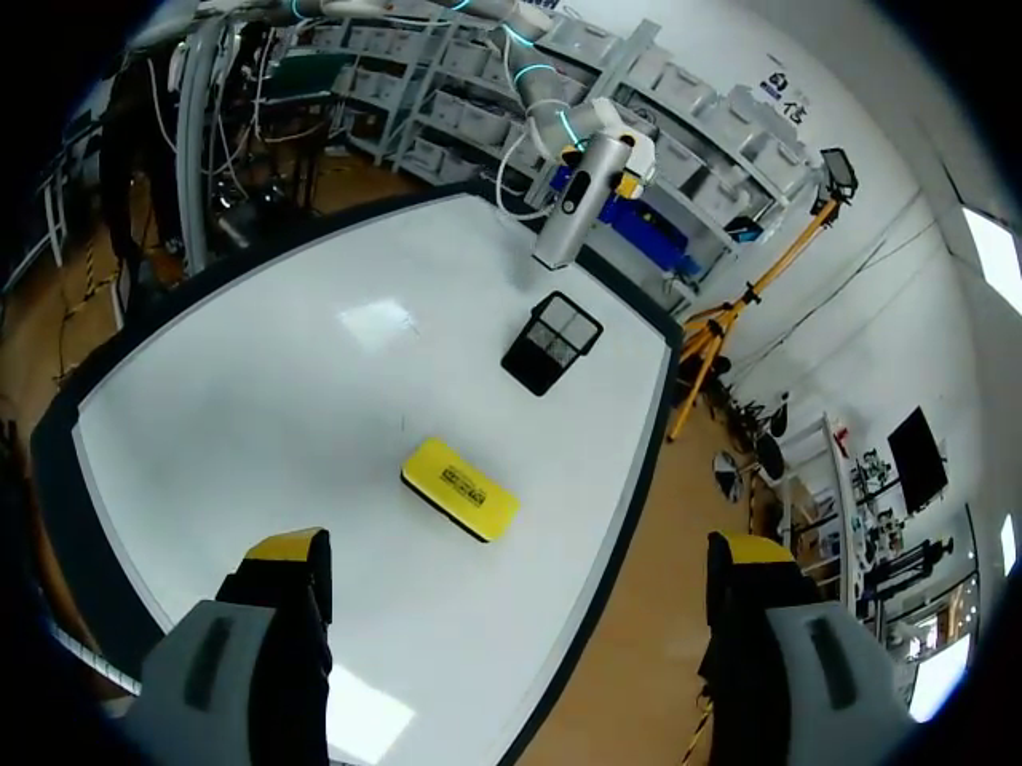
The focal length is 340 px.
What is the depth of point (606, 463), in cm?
42.0
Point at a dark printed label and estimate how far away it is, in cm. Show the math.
Pixel: (462, 476)
Edge pixels: (446, 470), (482, 502)
Apparent size = √((482 − 446)² + (502 − 470)²) = 48 px
Real size ≈ 4.4 cm
Distance from the camera = focal length × real size ÷ apparent size = 340 × 4.4 ÷ 48 = 31.2 cm
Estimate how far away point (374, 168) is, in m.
2.086
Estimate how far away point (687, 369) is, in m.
1.913
